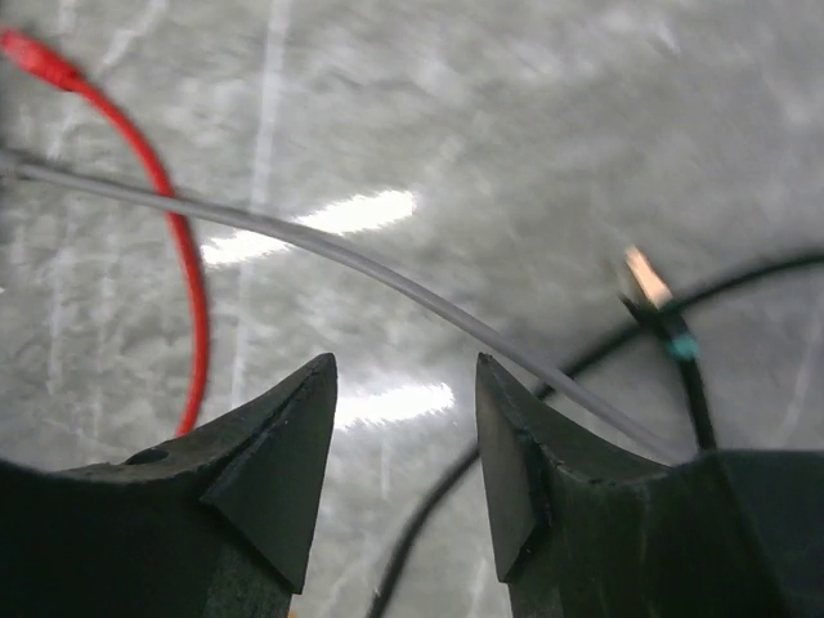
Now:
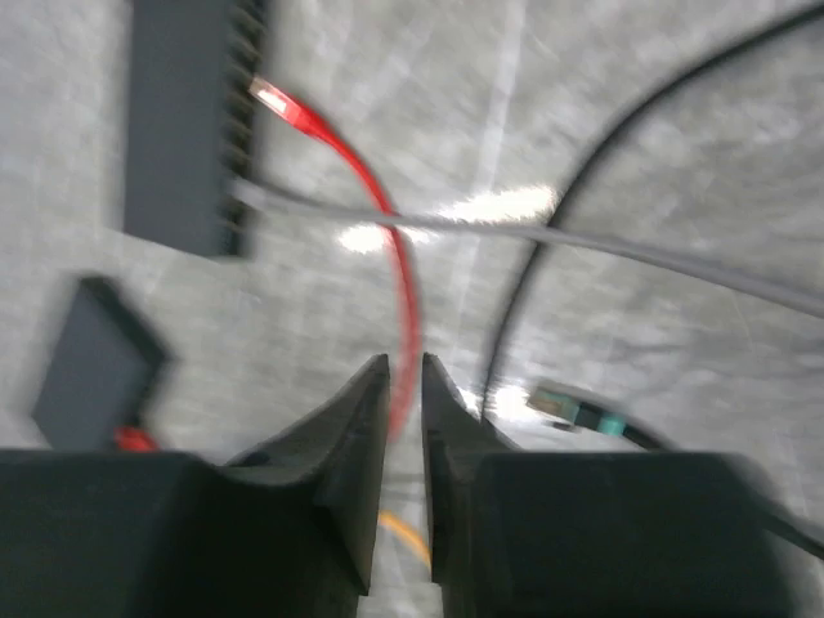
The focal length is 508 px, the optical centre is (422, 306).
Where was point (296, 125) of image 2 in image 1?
[33, 70]
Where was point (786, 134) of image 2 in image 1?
[548, 70]
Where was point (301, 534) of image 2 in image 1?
on the gripper
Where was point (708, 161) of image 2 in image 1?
[484, 102]
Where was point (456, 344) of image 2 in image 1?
[250, 319]
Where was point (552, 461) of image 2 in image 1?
on the gripper
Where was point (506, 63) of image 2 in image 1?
[276, 1]
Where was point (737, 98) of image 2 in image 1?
[503, 38]
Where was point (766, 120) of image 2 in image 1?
[531, 59]
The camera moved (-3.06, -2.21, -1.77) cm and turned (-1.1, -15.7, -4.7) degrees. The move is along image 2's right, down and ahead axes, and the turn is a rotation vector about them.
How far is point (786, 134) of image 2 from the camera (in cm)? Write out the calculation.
In image 1: (548, 70)
Lens distortion: small
Without the rotation = (548, 70) rotated by (1.1, 15.7, 4.7) degrees = (736, 47)
Disparity in y = 47 - 134 = -87 px
Pixels from centre = 47 - 306 = -259 px
Depth = (focal length * move down - pixels from centre * move ahead) / disparity = (508 * (-2.21) - (-259) * (-1.77)) / (-87) = (-1122.68 - 458.43) / (-87) = -1581.11 / (-87) = 18.2 cm
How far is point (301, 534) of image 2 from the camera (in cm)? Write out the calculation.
In image 1: it moves with the camera, so can't triangulate
Depth by eye ≈ 5.3 cm
